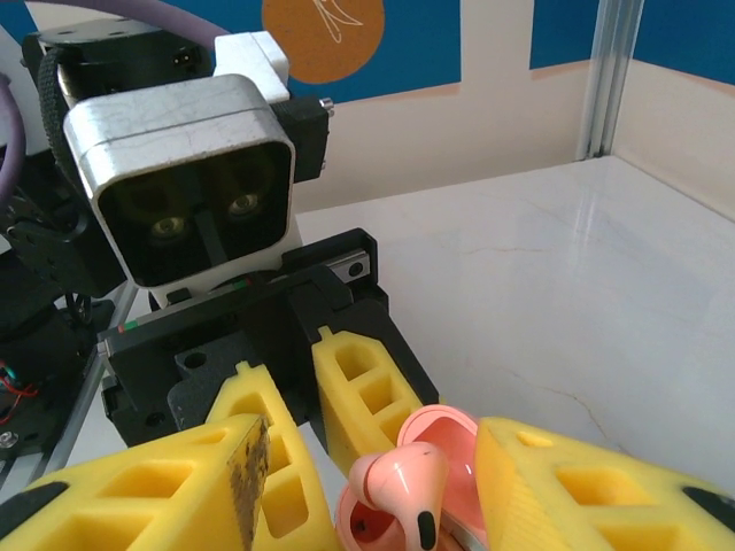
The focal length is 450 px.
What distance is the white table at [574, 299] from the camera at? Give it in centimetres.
44.2
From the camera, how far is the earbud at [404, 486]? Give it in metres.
0.089
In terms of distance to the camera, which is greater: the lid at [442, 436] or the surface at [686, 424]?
surface at [686, 424]
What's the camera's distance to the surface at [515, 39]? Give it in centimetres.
64.7
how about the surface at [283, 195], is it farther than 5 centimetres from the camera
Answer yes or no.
Yes
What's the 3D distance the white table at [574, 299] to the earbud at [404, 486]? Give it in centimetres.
40.6
